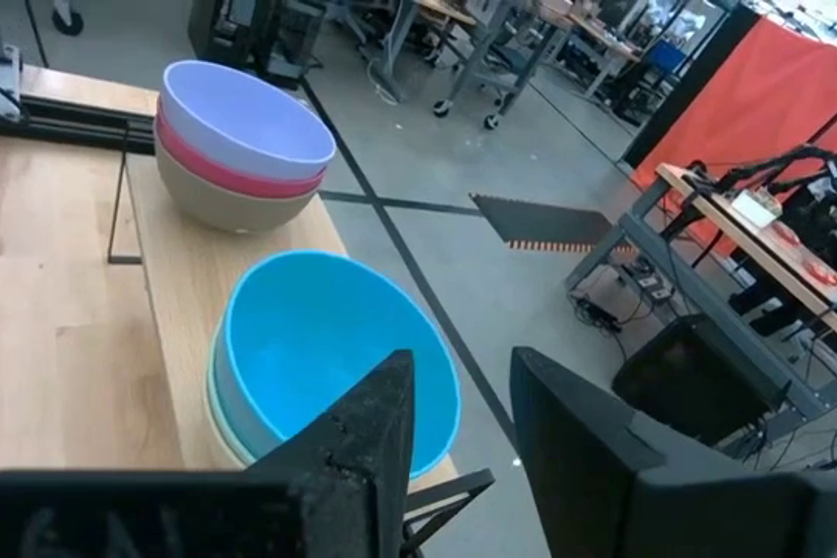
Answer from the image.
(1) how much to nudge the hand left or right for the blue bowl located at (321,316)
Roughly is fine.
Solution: 3 inches left
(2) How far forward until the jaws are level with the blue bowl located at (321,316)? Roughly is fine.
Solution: 8 inches
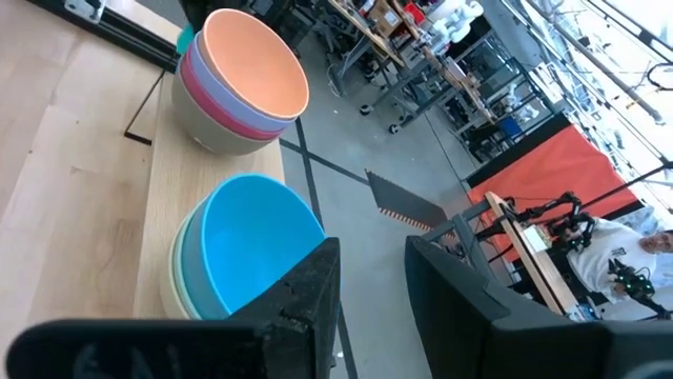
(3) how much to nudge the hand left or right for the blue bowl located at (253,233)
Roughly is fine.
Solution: 4 inches left
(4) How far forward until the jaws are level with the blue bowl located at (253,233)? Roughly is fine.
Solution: 8 inches
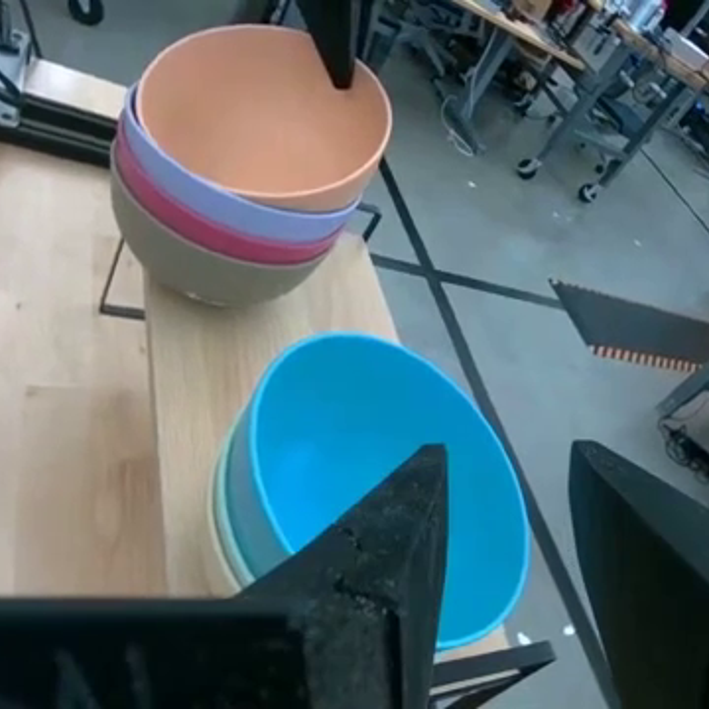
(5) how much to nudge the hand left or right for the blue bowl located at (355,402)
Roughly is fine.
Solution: 2 inches left
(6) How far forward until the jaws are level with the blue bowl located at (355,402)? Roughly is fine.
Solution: 8 inches
